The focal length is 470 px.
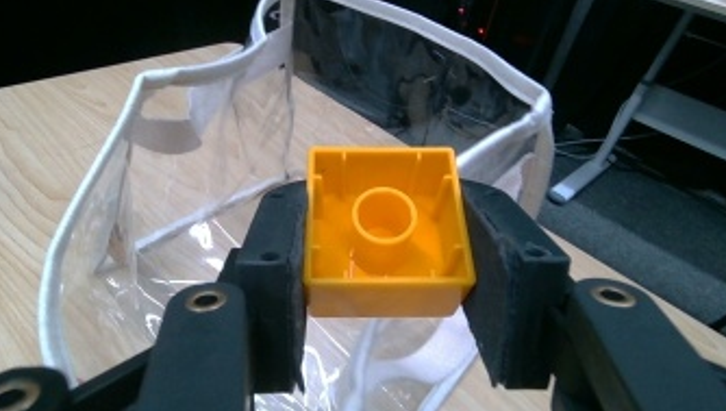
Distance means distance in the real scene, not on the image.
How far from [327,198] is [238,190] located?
0.34 m

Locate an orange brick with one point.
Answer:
[387, 235]

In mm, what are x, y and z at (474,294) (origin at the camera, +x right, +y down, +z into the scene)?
(20, 16, 88)

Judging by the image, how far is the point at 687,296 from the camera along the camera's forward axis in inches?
58.14

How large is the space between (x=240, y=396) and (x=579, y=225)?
1770 millimetres

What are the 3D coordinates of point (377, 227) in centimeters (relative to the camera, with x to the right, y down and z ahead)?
(0.3, 0.5, 10.5)

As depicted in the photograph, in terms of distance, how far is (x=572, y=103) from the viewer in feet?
6.67

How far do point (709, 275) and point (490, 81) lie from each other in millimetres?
1706

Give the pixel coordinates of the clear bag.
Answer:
[211,172]

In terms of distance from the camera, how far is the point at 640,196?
186.3cm

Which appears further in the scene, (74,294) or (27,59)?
(27,59)

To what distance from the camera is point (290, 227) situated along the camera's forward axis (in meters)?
0.08

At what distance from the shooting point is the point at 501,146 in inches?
8.23

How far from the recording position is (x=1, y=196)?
1.251 ft

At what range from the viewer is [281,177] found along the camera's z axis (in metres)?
0.46

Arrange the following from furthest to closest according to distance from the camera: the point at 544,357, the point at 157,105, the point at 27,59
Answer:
the point at 27,59 > the point at 157,105 > the point at 544,357

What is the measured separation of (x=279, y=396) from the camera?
30.2cm

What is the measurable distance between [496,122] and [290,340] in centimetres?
23.1

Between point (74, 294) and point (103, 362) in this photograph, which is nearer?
point (103, 362)
